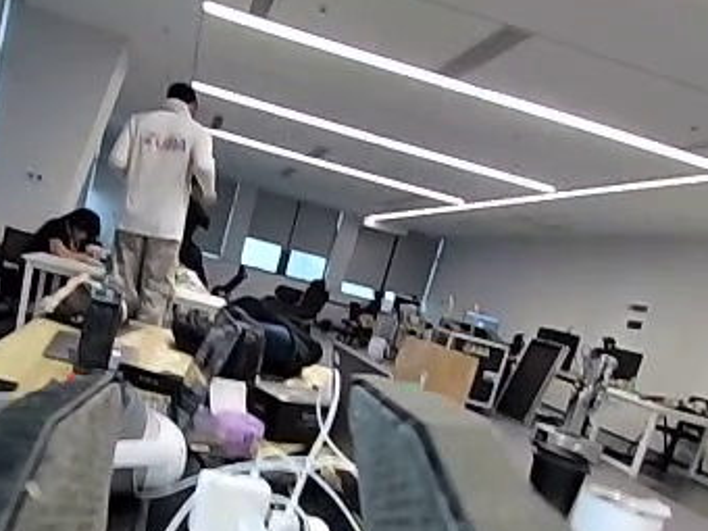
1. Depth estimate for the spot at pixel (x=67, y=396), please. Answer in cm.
About 8 cm.
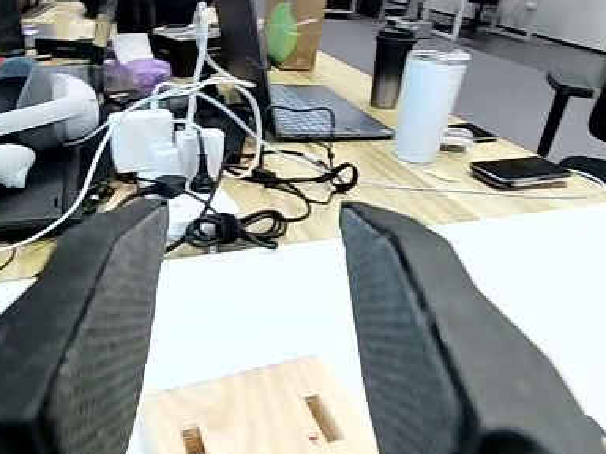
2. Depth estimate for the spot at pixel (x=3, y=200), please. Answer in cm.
About 47 cm.
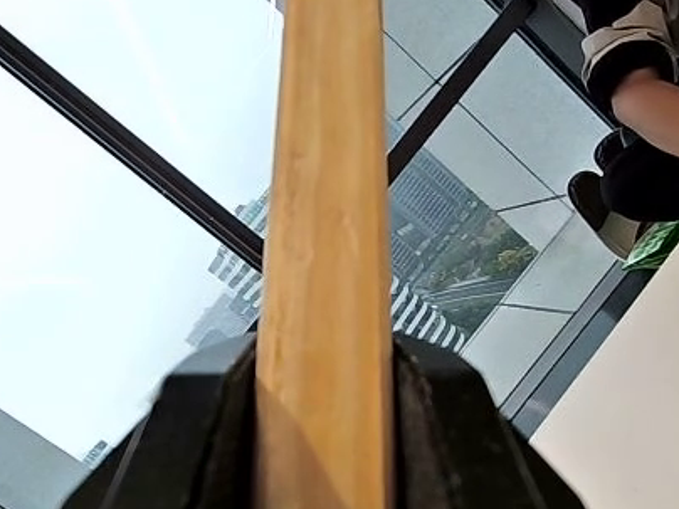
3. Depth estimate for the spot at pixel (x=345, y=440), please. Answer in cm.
About 7 cm.
